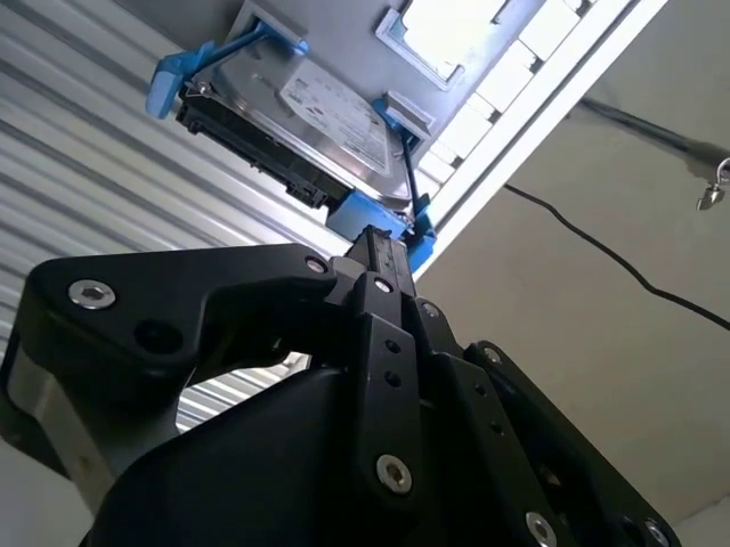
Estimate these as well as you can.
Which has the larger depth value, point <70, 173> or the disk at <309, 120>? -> point <70, 173>
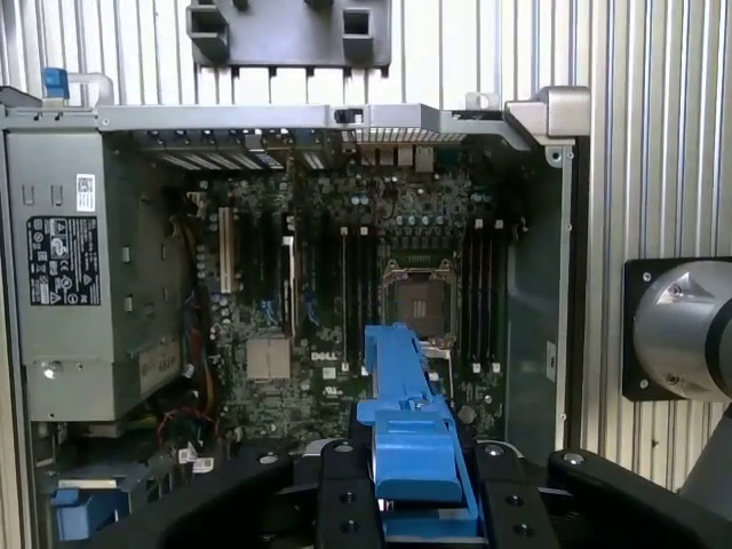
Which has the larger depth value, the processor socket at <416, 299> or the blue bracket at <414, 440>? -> processor socket
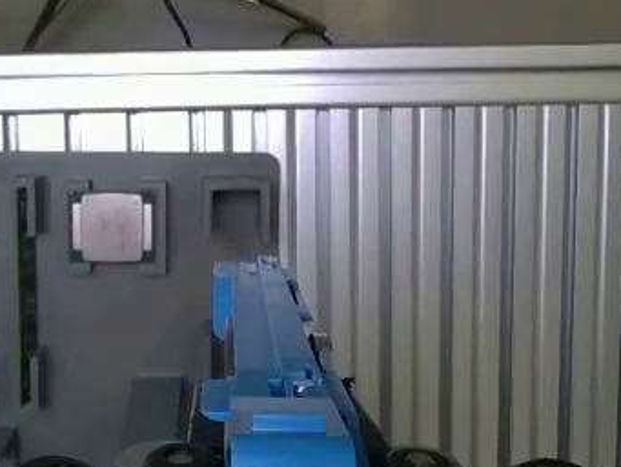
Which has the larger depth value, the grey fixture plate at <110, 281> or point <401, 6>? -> point <401, 6>
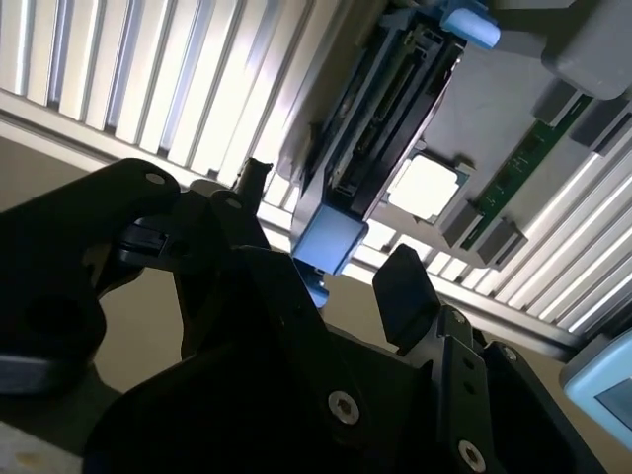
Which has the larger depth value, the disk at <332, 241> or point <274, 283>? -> disk at <332, 241>
